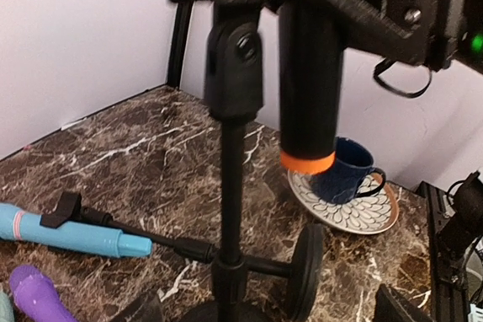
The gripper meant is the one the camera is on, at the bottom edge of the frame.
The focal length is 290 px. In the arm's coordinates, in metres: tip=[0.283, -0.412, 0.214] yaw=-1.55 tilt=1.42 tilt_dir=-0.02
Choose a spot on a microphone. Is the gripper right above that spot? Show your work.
Microphone: at (36, 297)
Where the gripper would land: below the image
Offset right in the image ≈ -0.182 m
Offset up in the image ≈ 0.040 m
Image right, in the arm's axes = (cos(yaw), sin(yaw)) = (cos(-1.55), sin(-1.55)) = (0.021, -1.000)
Image up, in the arm's axes = (-sin(yaw), cos(yaw)) = (1.000, 0.021)
Move = offset right × image right + offset up × image up = -0.182 × (0.021, -1.000) + 0.040 × (1.000, 0.021) = (0.036, 0.183) m
New position = tip + move = (0.283, -0.412) + (0.036, 0.183) = (0.319, -0.229) m
Length of the move = √(0.036² + 0.183²) = 0.187 m
Lined up (within 0.02 m)? 0.187 ≥ 0.02, so no
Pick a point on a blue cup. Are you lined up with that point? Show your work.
Blue cup: at (335, 185)
Where the gripper would land: below the image
Offset right in the image ≈ 0.155 m
Offset up in the image ≈ 0.306 m
Image right, in the arm's axes = (cos(yaw), sin(yaw)) = (cos(-1.55), sin(-1.55)) = (0.021, -1.000)
Image up, in the arm's axes = (-sin(yaw), cos(yaw)) = (1.000, 0.021)
Move = offset right × image right + offset up × image up = 0.155 × (0.021, -1.000) + 0.306 × (1.000, 0.021) = (0.309, -0.149) m
New position = tip + move = (0.283, -0.412) + (0.309, -0.149) = (0.592, -0.561) m
Length of the move = √(0.309² + (-0.149)²) = 0.343 m
Lined up (within 0.02 m)? 0.343 ≥ 0.02, so no
